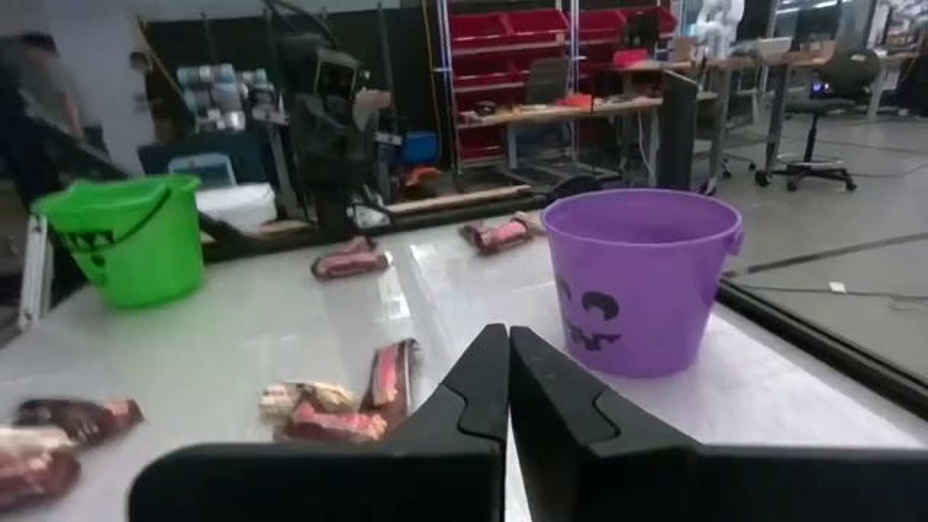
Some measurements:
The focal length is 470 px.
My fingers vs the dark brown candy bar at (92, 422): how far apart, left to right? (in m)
Something like 0.286 m to the left.
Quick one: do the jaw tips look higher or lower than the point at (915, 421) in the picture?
The jaw tips are higher in the picture.
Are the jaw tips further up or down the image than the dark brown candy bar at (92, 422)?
In the image, the jaw tips appear further up.
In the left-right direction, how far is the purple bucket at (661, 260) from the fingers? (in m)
0.116 m to the right or so.
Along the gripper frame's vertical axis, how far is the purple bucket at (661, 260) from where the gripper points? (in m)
Shift 0.050 m down.
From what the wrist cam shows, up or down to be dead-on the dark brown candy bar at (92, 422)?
Down, as the camera sees it.
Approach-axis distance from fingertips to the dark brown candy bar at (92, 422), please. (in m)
0.183 m along the approach axis.
